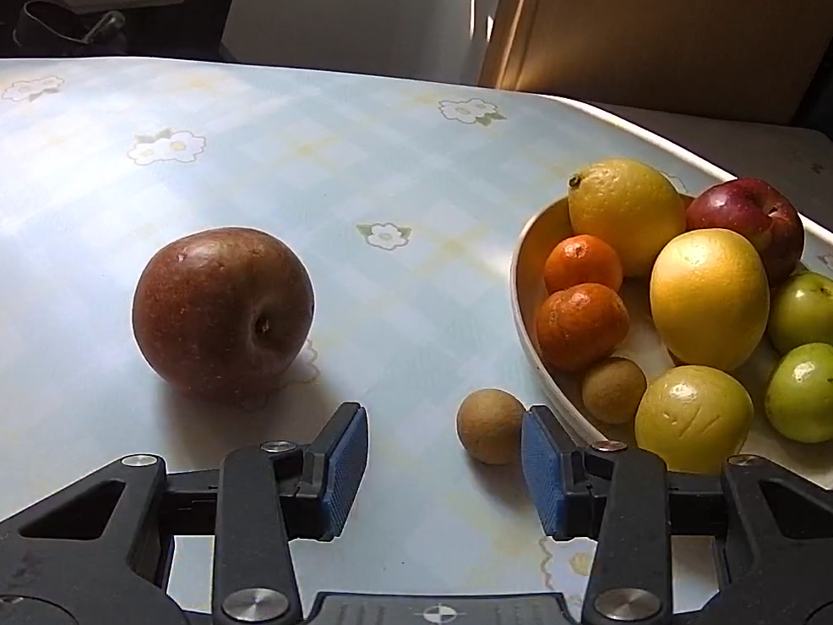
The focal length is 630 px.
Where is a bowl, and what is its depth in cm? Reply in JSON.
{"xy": [525, 322], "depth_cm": 25.0}
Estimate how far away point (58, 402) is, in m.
0.203
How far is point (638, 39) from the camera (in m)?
0.473
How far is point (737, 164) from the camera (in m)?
0.450
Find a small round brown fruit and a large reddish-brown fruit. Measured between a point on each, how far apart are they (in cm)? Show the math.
Small round brown fruit: at (491, 425), depth: about 21.7 cm
Large reddish-brown fruit: at (224, 314), depth: about 19.3 cm
Gap across the image: about 9.6 cm
Depth gap = 21.7 - 19.3 = 2.4 cm
Distance = sqrt(gap across the image^2 + depth gap^2) = sqrt(9.6^2 + 2.4^2) = 9.9 cm
